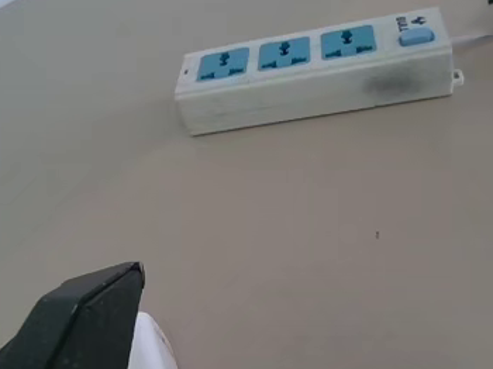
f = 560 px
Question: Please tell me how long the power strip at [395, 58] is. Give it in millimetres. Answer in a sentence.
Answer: The maximum extent of the power strip at [395, 58] is roughly 165 millimetres.

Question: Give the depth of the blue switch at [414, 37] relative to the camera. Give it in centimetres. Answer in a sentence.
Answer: The estimated depth of the blue switch at [414, 37] from the camera is 32.2 centimetres.

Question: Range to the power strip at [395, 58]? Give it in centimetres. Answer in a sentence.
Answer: The distance between the lens and the power strip at [395, 58] is 32.1 centimetres.

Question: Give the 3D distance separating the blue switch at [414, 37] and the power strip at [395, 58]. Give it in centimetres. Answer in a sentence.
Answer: The distance from the blue switch at [414, 37] to the power strip at [395, 58] is 1.8 centimetres.

